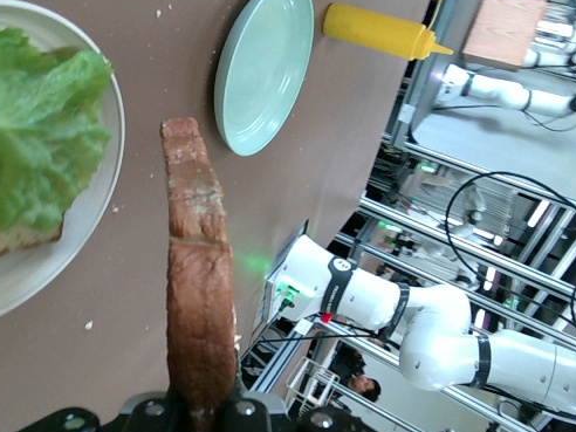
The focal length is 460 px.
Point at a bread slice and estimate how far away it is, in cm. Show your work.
Pixel: (201, 355)
Edge pixels: (168, 298), (232, 296)
Size in pixels = sqrt((232 - 168)^2 + (298 - 296)^2) = 64 px
Real size ≈ 1.7 cm
Depth = focal length * real size / size in pixels = 460 * 1.7 / 64 = 12.2 cm
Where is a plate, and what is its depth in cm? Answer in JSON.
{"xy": [261, 70], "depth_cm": 53.2}
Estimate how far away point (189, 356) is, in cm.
11.7
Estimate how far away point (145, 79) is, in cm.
37.4
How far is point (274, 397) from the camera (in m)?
0.13
